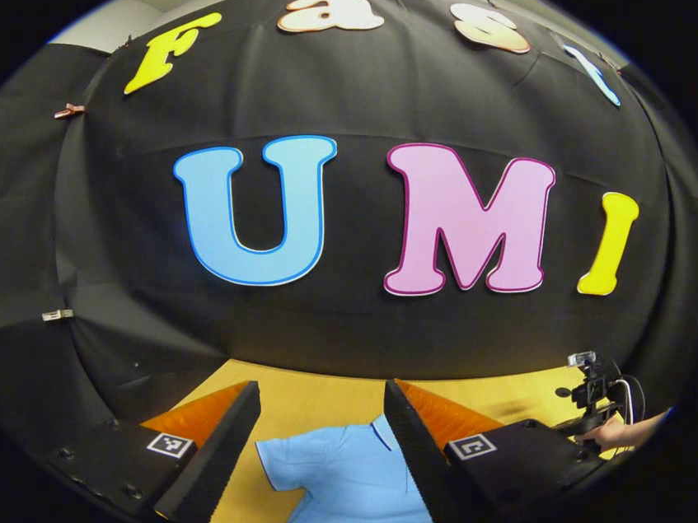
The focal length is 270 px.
* **the black cloth wall at [326, 326] z distance from camera (meters):** 0.545
* **depth gap the point at [418, 110] vs the point at [488, 434] (meters):** 0.323
* **the point at [314, 391] depth (meters):** 0.591
* **direct distance the point at [314, 391]–the point at [488, 434] (meters):** 0.619
* **the point at [395, 249] distance from viewpoint (meters):** 0.463
* **camera-to-point at [409, 303] distance (meters):** 0.498
